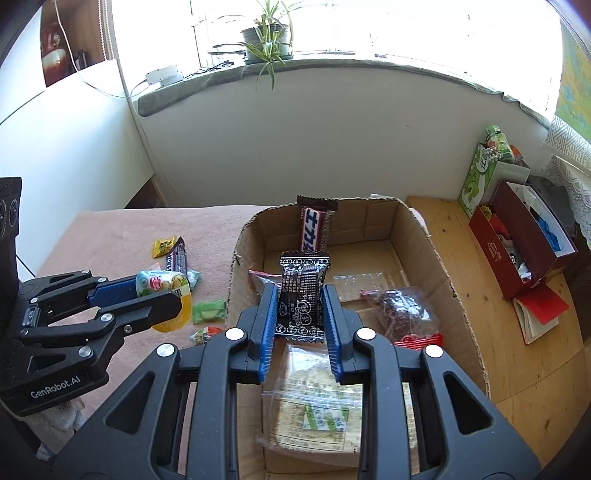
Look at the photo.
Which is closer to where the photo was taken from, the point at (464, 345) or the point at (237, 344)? The point at (237, 344).
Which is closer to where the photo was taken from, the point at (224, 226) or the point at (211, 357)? The point at (211, 357).
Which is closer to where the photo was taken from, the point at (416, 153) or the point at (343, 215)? The point at (343, 215).
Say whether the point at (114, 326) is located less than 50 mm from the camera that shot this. No.
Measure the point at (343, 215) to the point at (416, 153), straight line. 532 mm.
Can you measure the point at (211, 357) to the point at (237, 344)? 11 mm.
